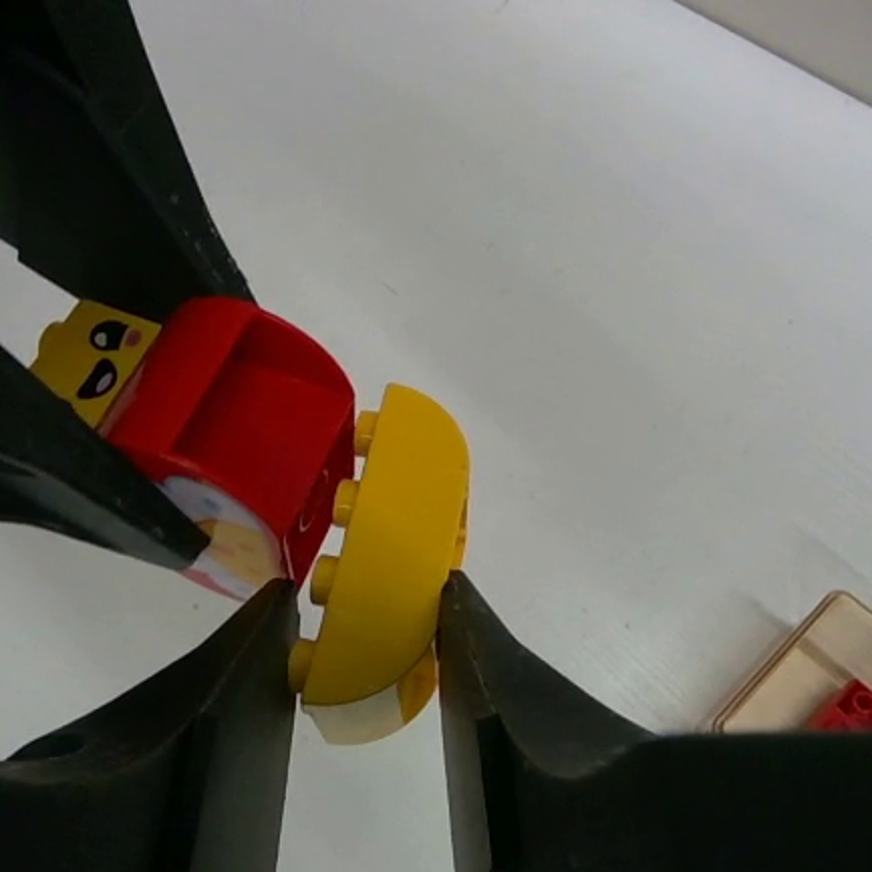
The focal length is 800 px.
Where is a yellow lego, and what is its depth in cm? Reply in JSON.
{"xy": [363, 679], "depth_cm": 12.8}
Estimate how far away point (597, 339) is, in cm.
44.1
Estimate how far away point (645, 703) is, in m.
0.376
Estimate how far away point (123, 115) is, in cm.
11.5
